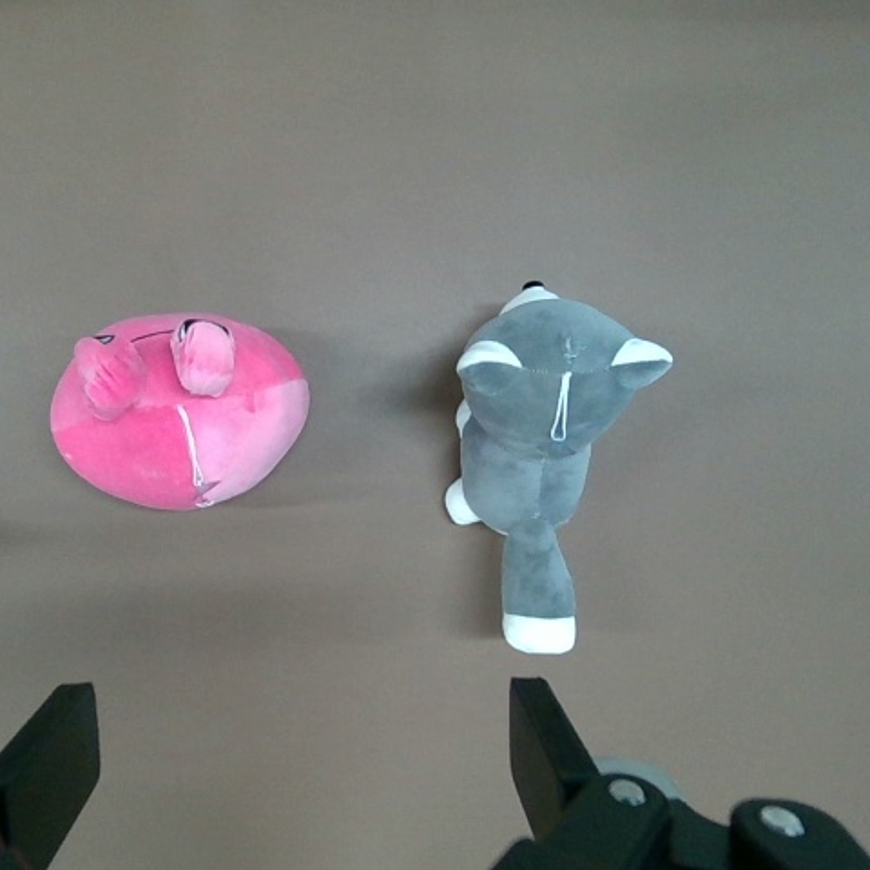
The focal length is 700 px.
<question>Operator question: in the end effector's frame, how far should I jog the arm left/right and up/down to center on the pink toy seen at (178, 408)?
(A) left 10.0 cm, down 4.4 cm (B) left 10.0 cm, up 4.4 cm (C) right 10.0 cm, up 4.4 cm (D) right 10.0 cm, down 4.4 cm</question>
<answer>B</answer>
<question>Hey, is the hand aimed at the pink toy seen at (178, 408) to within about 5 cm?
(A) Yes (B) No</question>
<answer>B</answer>
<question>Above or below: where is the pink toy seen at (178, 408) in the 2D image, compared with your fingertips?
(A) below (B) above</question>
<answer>B</answer>
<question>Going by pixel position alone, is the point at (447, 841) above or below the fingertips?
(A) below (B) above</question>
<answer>A</answer>
